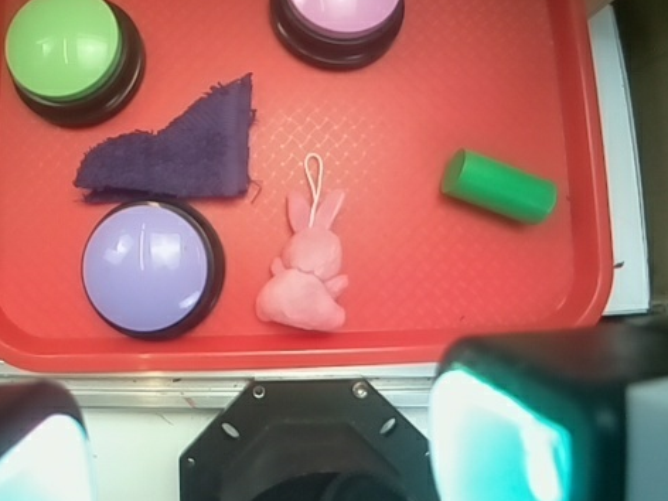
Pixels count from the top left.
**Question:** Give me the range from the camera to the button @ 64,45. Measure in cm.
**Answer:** 28.3cm, roughly.

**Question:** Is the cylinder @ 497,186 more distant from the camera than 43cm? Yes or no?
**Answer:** No.

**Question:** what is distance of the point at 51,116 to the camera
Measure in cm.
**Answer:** About 30.6cm.

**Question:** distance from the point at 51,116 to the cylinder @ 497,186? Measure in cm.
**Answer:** I get 31.7cm.

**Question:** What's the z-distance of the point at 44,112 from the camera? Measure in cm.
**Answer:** It's roughly 30.5cm from the lens.

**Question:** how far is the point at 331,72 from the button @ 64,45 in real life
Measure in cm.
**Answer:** ~18.8cm

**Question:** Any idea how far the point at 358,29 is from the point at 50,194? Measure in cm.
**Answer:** The distance is about 25.0cm.

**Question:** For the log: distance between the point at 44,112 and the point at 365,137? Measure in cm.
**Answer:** Approximately 23.4cm.

